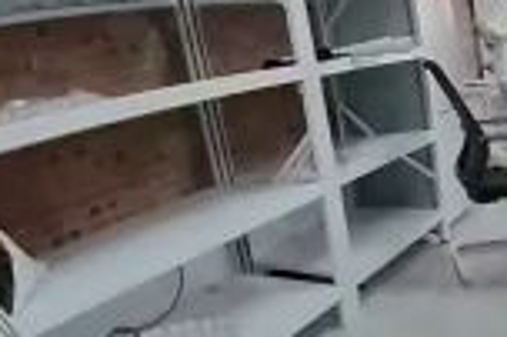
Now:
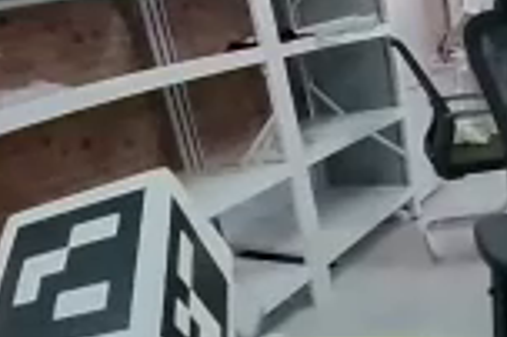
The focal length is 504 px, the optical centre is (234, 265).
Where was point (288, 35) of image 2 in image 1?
[324, 54]
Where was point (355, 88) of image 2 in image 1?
[386, 110]
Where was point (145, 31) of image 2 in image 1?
[181, 47]
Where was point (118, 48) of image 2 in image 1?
[154, 62]
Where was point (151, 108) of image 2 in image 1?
[185, 123]
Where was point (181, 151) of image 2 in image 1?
[213, 167]
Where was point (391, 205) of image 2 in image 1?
[420, 228]
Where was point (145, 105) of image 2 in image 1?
[178, 119]
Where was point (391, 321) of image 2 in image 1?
out of view
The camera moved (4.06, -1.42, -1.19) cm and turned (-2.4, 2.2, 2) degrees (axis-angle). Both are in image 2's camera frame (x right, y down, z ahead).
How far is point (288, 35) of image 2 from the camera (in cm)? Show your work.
Same point in image 1: (324, 54)
Lens distortion: too large to triangulate
Depth ≈ 189.5 cm
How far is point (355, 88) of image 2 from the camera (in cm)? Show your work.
Same point in image 1: (386, 110)
Lens distortion: too large to triangulate
Depth ≈ 264.8 cm
